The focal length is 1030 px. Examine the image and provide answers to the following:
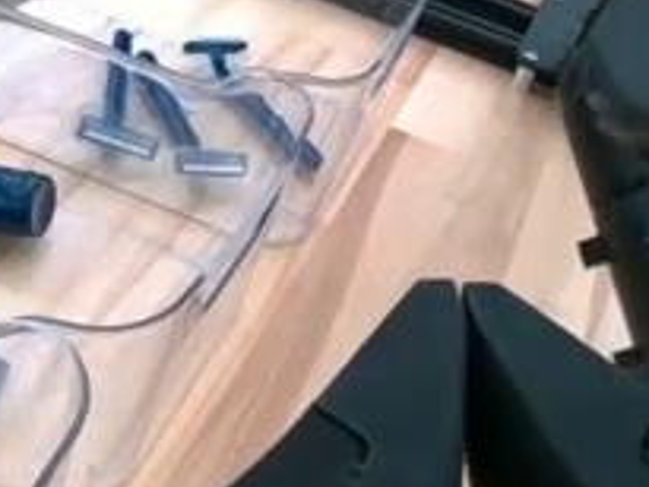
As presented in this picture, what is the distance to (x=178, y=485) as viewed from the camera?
1.297 feet

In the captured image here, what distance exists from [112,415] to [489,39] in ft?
1.291

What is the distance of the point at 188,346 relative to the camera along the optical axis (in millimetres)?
441

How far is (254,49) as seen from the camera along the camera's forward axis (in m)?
0.637

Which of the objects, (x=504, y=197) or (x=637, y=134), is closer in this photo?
(x=637, y=134)

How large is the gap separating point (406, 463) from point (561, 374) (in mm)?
19

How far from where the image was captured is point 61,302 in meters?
0.450

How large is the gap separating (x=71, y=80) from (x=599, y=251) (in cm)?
32.4

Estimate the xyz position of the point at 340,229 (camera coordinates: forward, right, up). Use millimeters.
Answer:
(526, 9, 8)

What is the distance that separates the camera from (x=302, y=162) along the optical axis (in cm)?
55.4

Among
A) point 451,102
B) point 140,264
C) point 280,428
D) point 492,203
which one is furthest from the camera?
point 451,102

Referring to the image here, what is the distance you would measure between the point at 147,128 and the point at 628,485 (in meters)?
0.497

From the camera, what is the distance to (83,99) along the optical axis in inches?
21.92

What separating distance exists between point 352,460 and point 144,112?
0.499m

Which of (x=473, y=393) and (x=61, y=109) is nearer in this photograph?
(x=473, y=393)

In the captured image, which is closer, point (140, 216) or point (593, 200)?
point (593, 200)

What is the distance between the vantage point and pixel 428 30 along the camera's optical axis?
27.44 inches

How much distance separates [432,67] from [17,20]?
261 mm

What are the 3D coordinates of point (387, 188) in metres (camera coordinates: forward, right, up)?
(0.560, 0.035, 0.031)

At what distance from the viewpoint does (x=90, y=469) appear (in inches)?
15.47

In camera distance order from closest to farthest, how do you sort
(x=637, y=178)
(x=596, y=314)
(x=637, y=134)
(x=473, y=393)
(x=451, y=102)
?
(x=473, y=393) < (x=637, y=134) < (x=637, y=178) < (x=596, y=314) < (x=451, y=102)

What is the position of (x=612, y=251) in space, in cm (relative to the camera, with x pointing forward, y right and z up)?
(35.8, 10.2, -0.3)

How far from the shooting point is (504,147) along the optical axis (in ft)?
2.013
